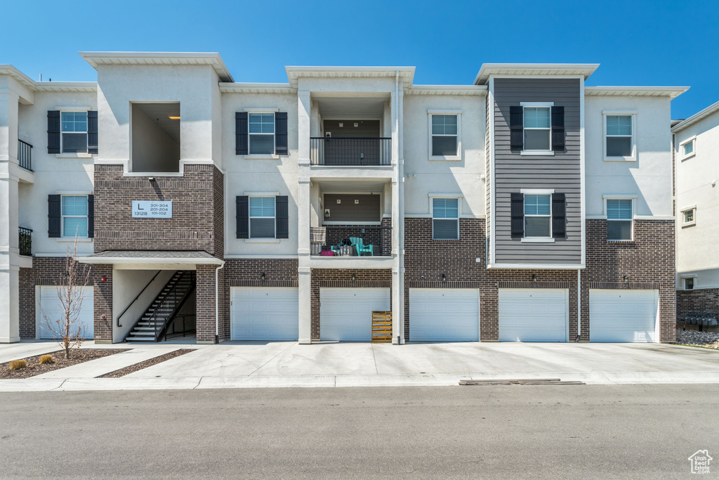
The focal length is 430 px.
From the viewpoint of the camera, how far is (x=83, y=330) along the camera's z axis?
16234 millimetres

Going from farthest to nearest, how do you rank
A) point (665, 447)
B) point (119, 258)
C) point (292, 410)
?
point (119, 258)
point (292, 410)
point (665, 447)

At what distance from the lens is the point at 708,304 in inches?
696

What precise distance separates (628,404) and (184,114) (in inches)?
598

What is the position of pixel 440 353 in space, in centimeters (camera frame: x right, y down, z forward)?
(246, 343, 1294)

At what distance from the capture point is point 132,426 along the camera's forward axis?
6.84 metres

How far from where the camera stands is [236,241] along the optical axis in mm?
15922

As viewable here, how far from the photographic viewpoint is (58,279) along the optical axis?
16.0 metres

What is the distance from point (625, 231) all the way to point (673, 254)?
1.89 m

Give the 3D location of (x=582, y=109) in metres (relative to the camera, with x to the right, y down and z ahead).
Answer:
(7.97, -4.65, 15.23)

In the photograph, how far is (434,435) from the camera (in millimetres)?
6383

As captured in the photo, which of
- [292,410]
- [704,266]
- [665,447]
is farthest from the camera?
[704,266]

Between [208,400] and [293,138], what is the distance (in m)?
10.4

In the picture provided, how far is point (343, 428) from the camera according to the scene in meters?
6.70

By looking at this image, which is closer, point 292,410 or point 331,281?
point 292,410

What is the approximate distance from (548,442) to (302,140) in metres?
12.1

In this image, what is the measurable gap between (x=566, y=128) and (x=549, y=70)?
212 centimetres

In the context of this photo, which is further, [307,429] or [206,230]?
[206,230]

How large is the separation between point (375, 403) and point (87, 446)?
15.2 ft

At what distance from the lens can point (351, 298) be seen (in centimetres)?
1590

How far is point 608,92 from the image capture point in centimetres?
1585

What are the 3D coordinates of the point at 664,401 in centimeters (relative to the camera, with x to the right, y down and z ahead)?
(585, 310, 817)
